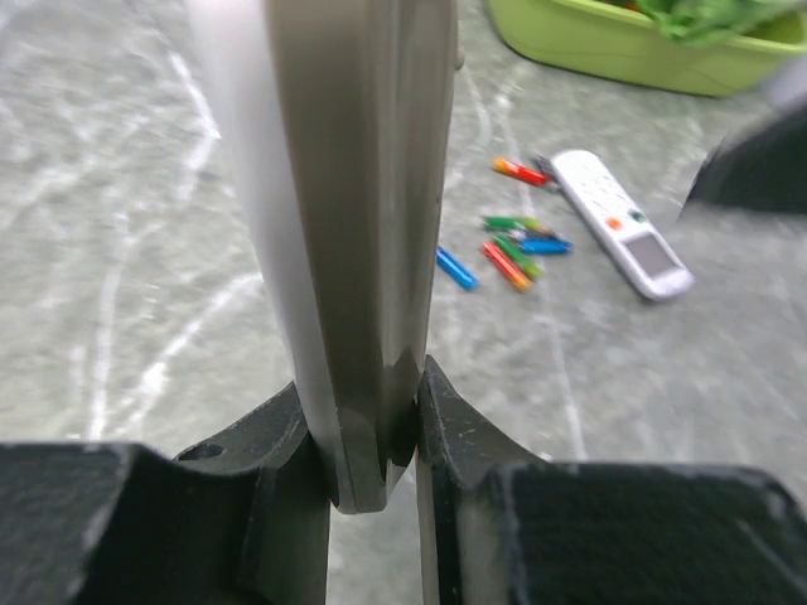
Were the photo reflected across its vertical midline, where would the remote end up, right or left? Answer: left
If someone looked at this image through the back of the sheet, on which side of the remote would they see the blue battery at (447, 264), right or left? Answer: right
